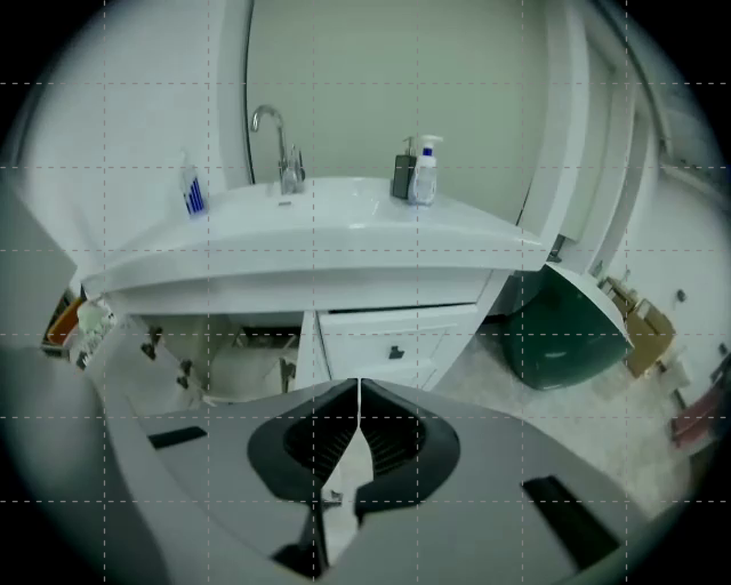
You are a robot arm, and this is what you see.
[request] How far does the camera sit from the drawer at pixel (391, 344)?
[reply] about 13.1 in
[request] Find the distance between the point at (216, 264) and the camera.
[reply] about 6.6 in
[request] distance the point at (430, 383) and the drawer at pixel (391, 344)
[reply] about 11.4 in
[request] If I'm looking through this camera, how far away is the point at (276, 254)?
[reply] about 6.7 in
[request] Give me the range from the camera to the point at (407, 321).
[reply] about 11.5 in
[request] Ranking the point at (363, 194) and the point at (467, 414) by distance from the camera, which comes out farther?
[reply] the point at (363, 194)
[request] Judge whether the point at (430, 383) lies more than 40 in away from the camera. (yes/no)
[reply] no
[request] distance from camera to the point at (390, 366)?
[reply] about 15.3 in
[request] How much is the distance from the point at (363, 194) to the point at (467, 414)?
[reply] about 23.4 in
